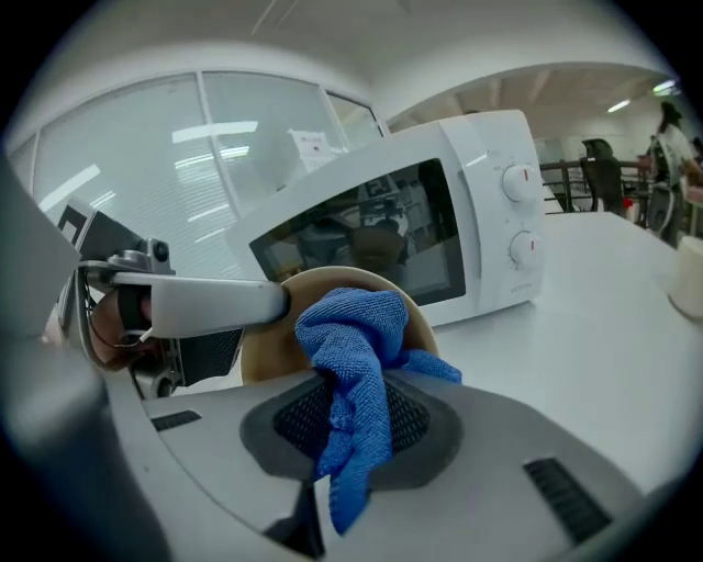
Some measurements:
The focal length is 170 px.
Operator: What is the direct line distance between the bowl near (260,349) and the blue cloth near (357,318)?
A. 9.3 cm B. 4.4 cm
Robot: A. 9.3 cm
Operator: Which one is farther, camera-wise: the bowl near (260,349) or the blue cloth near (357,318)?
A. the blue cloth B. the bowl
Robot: B. the bowl
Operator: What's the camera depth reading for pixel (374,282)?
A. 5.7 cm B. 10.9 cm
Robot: B. 10.9 cm
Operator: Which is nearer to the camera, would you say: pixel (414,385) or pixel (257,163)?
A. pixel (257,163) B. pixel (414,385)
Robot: B. pixel (414,385)
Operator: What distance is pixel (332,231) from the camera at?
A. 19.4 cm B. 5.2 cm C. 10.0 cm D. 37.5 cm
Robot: A. 19.4 cm
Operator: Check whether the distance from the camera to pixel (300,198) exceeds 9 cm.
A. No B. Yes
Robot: B. Yes
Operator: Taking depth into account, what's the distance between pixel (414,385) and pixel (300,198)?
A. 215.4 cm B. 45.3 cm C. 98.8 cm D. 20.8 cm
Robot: D. 20.8 cm
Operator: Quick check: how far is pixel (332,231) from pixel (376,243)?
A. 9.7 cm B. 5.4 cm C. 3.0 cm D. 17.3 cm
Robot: B. 5.4 cm
